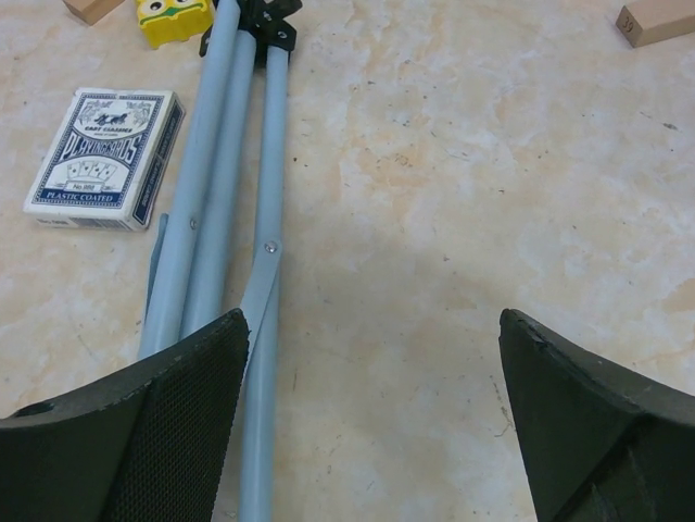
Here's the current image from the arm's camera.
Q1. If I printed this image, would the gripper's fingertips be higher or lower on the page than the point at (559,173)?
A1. lower

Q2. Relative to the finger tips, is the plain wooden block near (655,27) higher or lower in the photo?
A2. higher

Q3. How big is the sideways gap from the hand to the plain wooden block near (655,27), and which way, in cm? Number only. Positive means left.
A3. -17.6

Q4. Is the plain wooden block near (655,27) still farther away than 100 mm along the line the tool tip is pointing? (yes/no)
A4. yes

